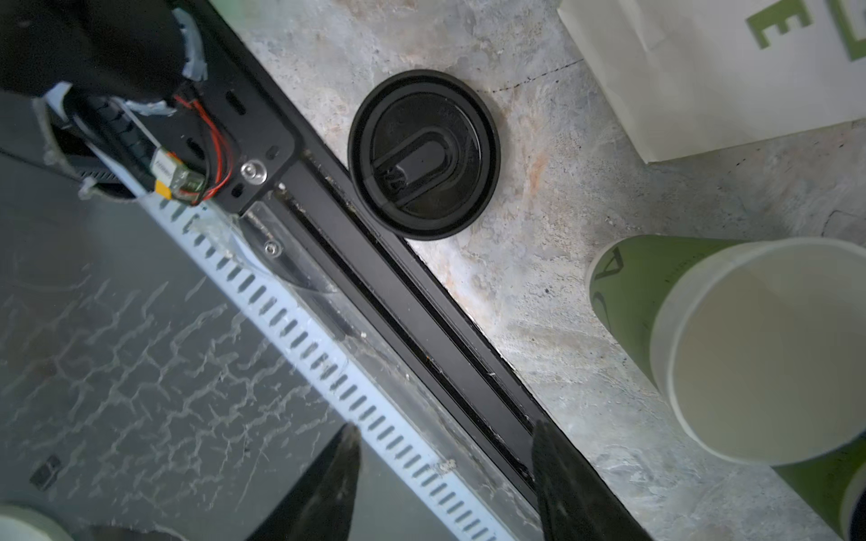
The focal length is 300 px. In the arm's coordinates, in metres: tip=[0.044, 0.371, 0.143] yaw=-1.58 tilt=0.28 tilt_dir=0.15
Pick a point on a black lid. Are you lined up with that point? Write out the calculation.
Black lid: pixel (422, 136)
Going straight down, the gripper lands at: (451, 304)
Offset right in the image ~ -0.017 m
Offset up in the image ~ 0.104 m
Image right, in the arm's axes = (cos(yaw), sin(yaw)) = (cos(-1.58), sin(-1.58)) = (-0.009, -1.000)
Image up, in the arm's axes = (-sin(yaw), cos(yaw)) = (1.000, -0.009)
Move = offset right * image right + offset up * image up = -0.017 * (-0.009, -1.000) + 0.104 * (1.000, -0.009) = (0.104, 0.016) m
New position = tip + move = (0.044, 0.371) + (0.104, 0.016) = (0.148, 0.387) m
Length of the move = sqrt(0.104**2 + 0.016**2) = 0.105 m
Lined up (within 0.02 m)? 0.105 >= 0.02, so no
